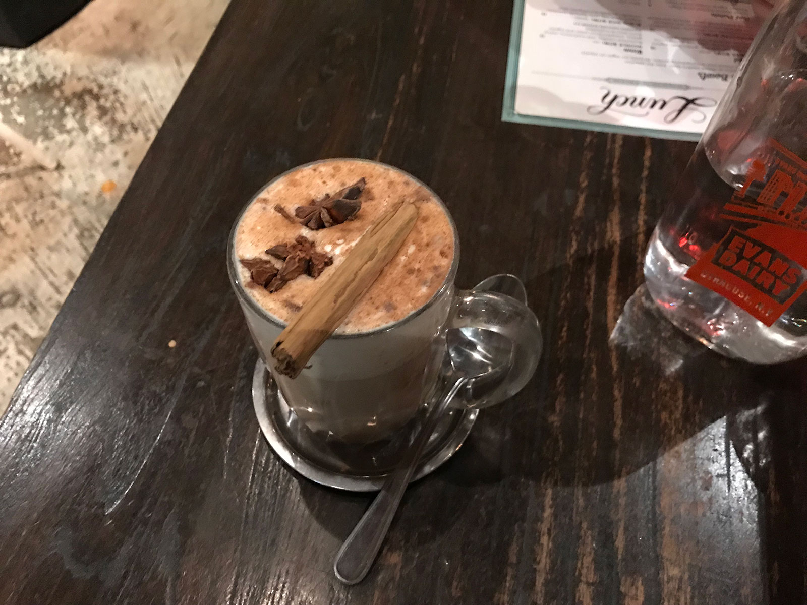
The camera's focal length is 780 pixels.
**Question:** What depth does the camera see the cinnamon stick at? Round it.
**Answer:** approx. 25 centimetres

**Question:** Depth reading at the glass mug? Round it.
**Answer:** approx. 27 centimetres

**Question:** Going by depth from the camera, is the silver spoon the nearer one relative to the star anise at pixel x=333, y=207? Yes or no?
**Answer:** no

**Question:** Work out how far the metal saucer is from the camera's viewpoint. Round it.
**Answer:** approx. 33 centimetres

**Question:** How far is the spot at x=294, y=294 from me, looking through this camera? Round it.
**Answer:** approx. 26 centimetres

